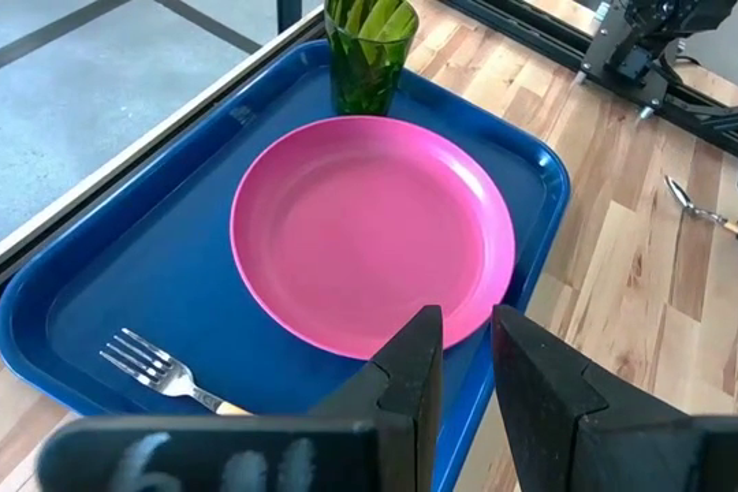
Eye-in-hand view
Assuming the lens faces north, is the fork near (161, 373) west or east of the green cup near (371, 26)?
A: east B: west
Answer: B: west
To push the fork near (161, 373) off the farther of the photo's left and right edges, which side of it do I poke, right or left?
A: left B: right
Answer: A: left
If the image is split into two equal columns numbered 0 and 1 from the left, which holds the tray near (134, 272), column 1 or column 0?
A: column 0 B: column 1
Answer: A: column 0
